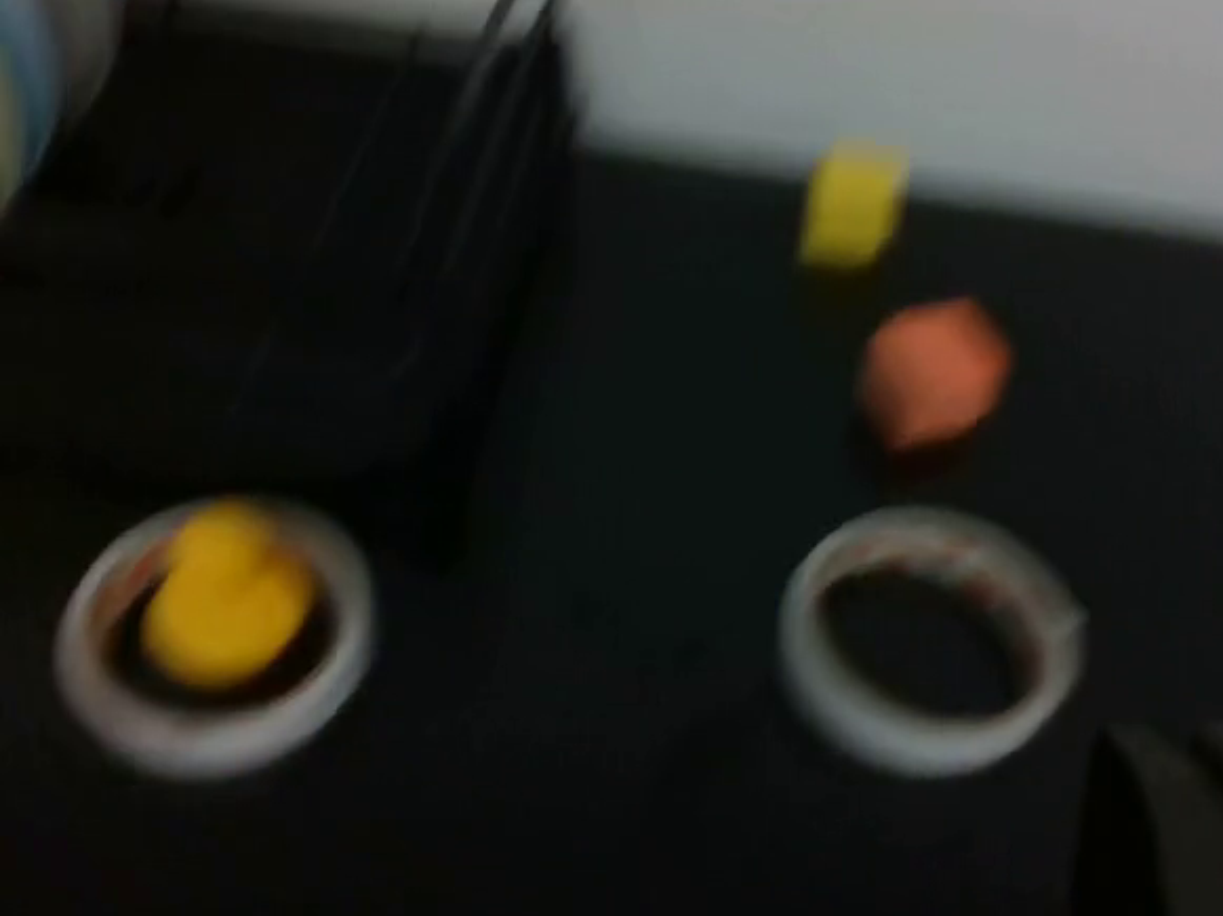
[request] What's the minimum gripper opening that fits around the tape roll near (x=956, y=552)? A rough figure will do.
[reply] 4in
